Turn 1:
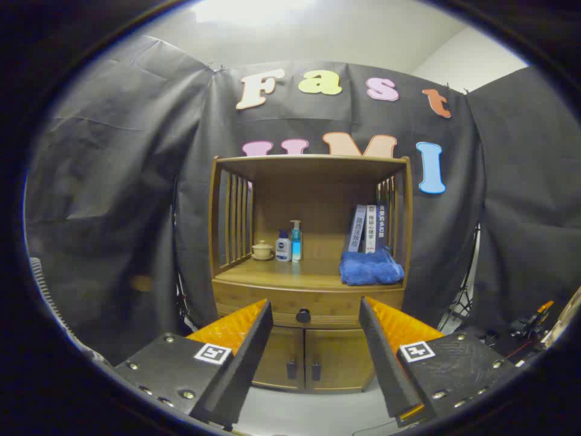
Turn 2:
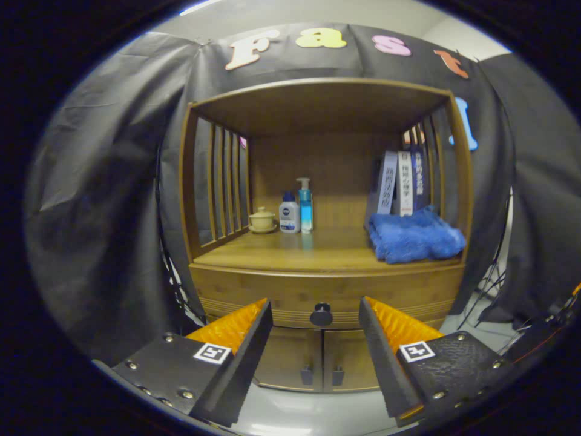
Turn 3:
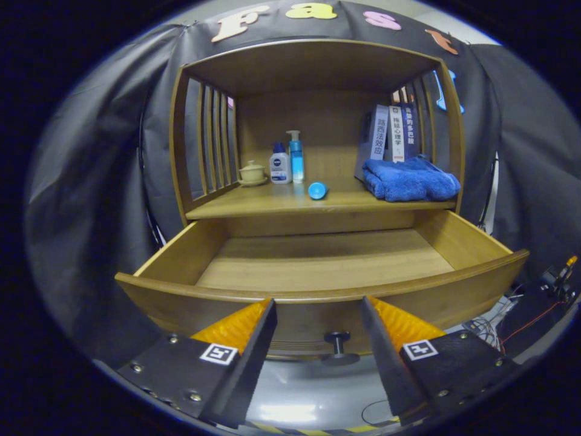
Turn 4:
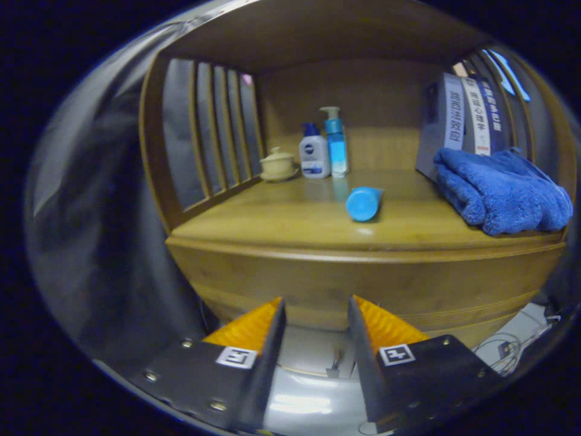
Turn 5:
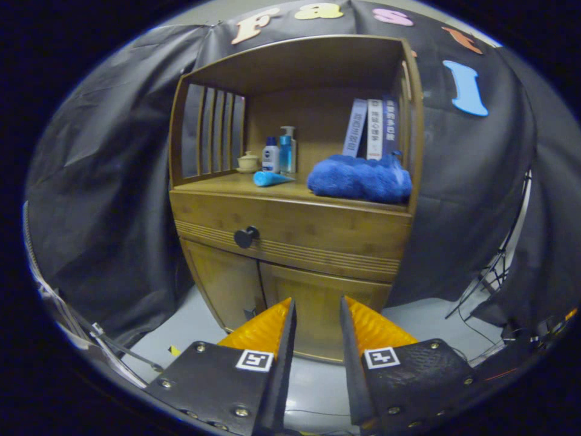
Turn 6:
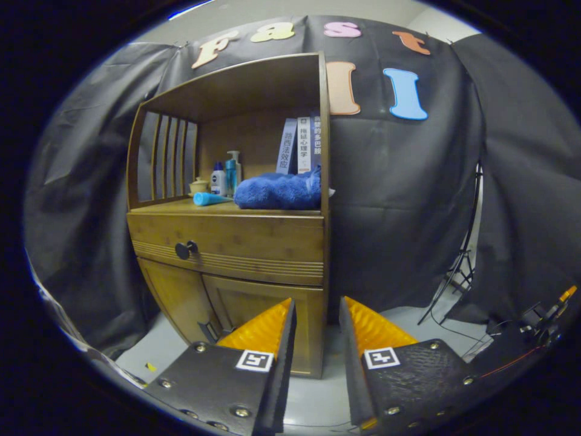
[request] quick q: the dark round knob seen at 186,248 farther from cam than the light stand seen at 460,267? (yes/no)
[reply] no
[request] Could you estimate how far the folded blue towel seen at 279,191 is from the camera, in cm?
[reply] 32.7
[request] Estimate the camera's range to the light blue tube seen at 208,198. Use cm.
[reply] 43.6
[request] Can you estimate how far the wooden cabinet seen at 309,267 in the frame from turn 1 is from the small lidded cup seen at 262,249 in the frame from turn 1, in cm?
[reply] 20.6
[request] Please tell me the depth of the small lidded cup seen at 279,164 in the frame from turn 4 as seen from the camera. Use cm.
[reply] 41.0
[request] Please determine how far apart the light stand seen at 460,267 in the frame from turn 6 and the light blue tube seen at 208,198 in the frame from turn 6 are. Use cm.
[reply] 123.5
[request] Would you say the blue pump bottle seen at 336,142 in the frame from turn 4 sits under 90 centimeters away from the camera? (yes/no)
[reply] yes
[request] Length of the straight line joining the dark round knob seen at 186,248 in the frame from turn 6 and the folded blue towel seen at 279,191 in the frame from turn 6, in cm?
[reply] 22.2
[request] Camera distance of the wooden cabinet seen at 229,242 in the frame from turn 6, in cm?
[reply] 36.3
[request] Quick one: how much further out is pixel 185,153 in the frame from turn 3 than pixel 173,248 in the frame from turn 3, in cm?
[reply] 7.1
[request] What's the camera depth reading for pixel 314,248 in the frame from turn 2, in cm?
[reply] 42.6
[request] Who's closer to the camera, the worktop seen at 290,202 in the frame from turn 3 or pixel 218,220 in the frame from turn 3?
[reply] worktop seen at 290,202 in the frame from turn 3
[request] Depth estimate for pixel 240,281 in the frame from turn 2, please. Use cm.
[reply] 33.6
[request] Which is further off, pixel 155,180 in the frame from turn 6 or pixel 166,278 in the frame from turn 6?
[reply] pixel 155,180 in the frame from turn 6
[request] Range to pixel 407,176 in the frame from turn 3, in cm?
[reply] 29.3
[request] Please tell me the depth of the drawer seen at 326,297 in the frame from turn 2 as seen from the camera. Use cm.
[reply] 30.6
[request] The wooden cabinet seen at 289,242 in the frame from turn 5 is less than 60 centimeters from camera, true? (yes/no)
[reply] yes
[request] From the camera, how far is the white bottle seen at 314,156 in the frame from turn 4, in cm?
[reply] 38.7
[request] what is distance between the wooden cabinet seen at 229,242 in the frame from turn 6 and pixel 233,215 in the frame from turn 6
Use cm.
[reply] 6.0
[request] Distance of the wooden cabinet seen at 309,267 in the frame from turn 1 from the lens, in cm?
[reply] 68.2
